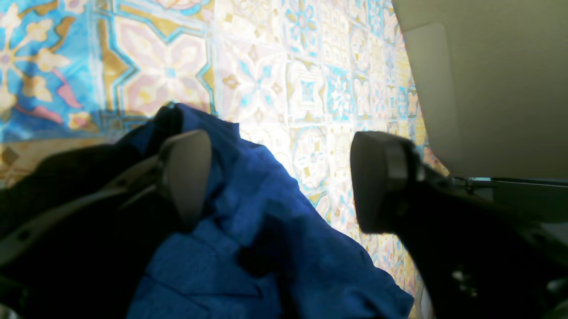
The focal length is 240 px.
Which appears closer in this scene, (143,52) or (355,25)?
(143,52)

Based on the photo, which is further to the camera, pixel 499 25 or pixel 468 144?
pixel 468 144

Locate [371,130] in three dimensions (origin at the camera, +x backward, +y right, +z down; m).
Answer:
(-0.475, 0.163, -0.063)

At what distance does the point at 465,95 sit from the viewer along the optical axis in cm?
68.6

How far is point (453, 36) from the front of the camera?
0.580 m

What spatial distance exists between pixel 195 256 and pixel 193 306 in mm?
38

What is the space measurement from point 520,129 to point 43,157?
989mm

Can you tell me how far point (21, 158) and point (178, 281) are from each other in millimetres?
122

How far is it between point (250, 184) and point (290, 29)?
0.200 metres

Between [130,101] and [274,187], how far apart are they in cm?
13.7

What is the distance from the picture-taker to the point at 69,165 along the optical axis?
136 mm

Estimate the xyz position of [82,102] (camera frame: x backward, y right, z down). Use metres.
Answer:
(-0.142, -0.122, -0.036)

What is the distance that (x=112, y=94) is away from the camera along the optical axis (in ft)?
0.502

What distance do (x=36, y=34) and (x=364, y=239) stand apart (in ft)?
1.557

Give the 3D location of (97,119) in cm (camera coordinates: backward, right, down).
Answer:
(-14.7, -11.7, -2.6)

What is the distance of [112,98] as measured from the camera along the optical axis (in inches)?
6.03

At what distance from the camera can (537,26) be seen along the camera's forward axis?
495 mm

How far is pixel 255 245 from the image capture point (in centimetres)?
22.7

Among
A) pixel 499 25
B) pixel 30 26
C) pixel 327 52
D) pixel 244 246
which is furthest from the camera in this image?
pixel 499 25

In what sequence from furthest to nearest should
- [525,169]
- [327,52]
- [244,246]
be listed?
[525,169]
[327,52]
[244,246]

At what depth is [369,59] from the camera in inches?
18.77

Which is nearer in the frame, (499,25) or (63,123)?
(63,123)

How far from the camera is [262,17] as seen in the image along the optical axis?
254 millimetres
